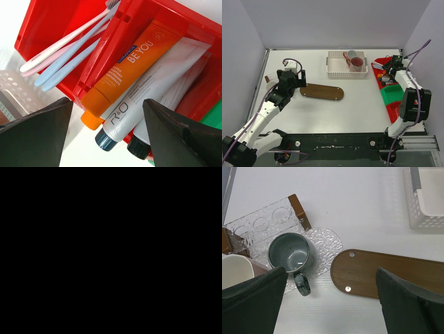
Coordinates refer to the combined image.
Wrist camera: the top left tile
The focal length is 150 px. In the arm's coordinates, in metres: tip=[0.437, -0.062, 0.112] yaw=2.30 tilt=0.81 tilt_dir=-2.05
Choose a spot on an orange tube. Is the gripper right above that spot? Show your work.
Orange tube: at (130, 66)
Where the gripper would land: (111, 98)
Gap right in the picture ≈ 0.015 m
Gap up in the picture ≈ 0.035 m
Picture right, in the arm's axes = (cos(yaw), sin(yaw)) = (cos(2.30), sin(2.30)) = (-0.666, 0.746)
Picture up, in the arm's axes = (-sin(yaw), cos(yaw)) = (-0.746, -0.666)
Move = gap right · picture right + gap up · picture up = 0.015 · (-0.666, 0.746) + 0.035 · (-0.746, -0.666) = (-0.036, -0.012) m
New position = tip + move = (0.437, -0.062) + (-0.036, -0.012) = (0.401, -0.074) m
Distance to move = √((-0.036)² + (-0.012)²) = 0.038 m
Lined up (within 0.02 m)? 0.038 ≥ 0.02, so no
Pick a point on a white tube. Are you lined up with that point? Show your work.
White tube: at (148, 90)
Where the gripper would land: (111, 98)
Gap right in the picture ≈ 0.035 m
Gap up in the picture ≈ 0.006 m
Picture right, in the arm's axes = (cos(yaw), sin(yaw)) = (cos(2.30), sin(2.30)) = (-0.666, 0.746)
Picture up, in the arm's axes = (-sin(yaw), cos(yaw)) = (-0.746, -0.666)
Move = gap right · picture right + gap up · picture up = 0.035 · (-0.666, 0.746) + 0.006 · (-0.746, -0.666) = (-0.028, 0.022) m
New position = tip + move = (0.437, -0.062) + (-0.028, 0.022) = (0.409, -0.040) m
Distance to move = √((-0.028)² + 0.022²) = 0.036 m
Lined up (within 0.02 m)? 0.036 ≥ 0.02, so no
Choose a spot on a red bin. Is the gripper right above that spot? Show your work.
Red bin: at (50, 21)
Where the gripper would land: (111, 98)
Gap right in the picture ≈ -0.114 m
Gap up in the picture ≈ 0.101 m
Picture right, in the arm's axes = (cos(yaw), sin(yaw)) = (cos(2.30), sin(2.30)) = (-0.666, 0.746)
Picture up, in the arm's axes = (-sin(yaw), cos(yaw)) = (-0.746, -0.666)
Move = gap right · picture right + gap up · picture up = -0.114 · (-0.666, 0.746) + 0.101 · (-0.746, -0.666) = (0.001, -0.152) m
New position = tip + move = (0.437, -0.062) + (0.001, -0.152) = (0.438, -0.214) m
Distance to move = √(0.001² + (-0.152)²) = 0.152 m
Lined up (within 0.02 m)? 0.152 ≥ 0.02, so no
